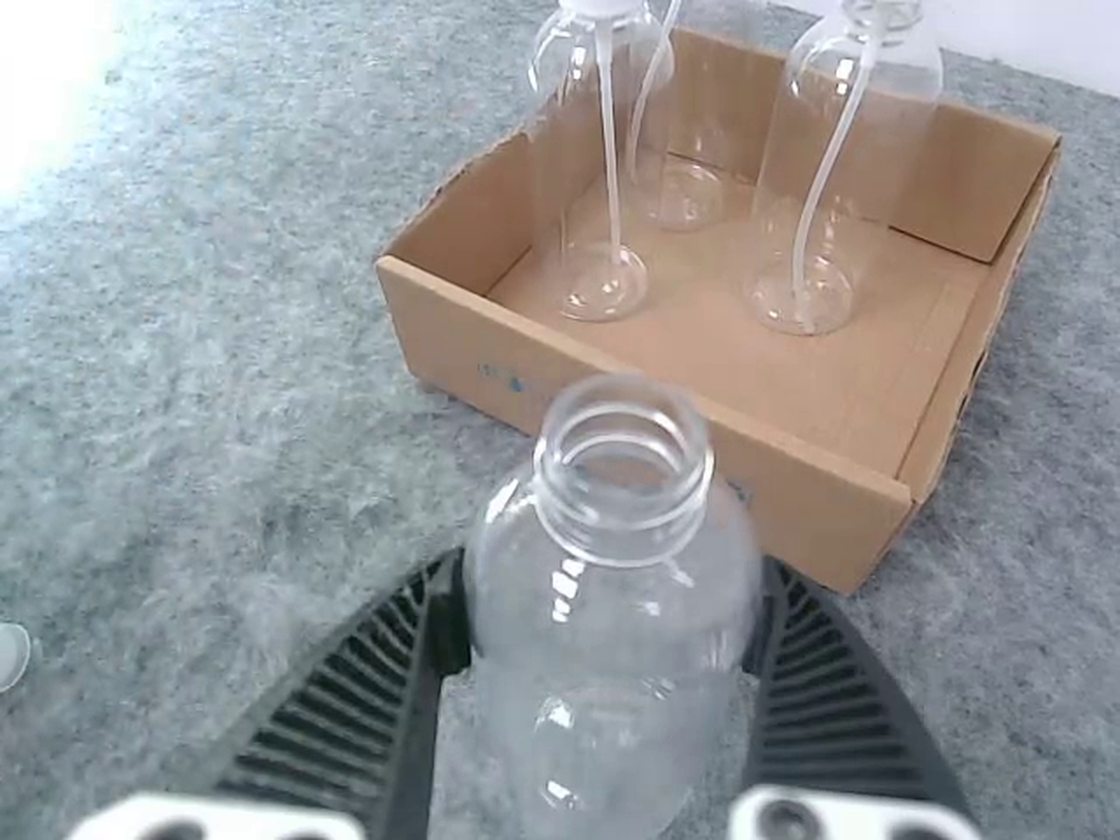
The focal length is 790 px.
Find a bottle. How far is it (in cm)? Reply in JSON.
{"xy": [861, 79], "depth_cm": 20.9}
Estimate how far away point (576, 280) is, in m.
0.29
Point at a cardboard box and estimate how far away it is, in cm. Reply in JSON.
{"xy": [833, 427], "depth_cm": 25.9}
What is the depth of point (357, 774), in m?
0.08
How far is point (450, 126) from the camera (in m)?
0.36
